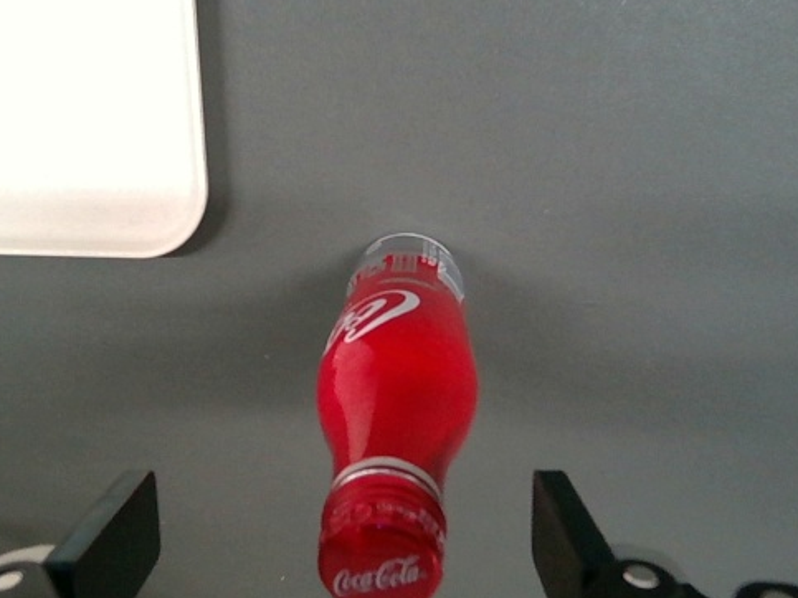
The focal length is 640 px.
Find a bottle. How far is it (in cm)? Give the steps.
Pixel: (397, 372)
Edge pixels: (323, 425), (470, 425)
Size in pixels = 470 - 323 = 147 px
Physical size ≈ 4.0 cm
Depth = focal length × physical size / size in pixels = 640 × 4.0 / 147 = 17.4 cm
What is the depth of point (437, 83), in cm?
27.6
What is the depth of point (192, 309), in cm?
31.1
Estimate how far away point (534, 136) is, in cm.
28.0
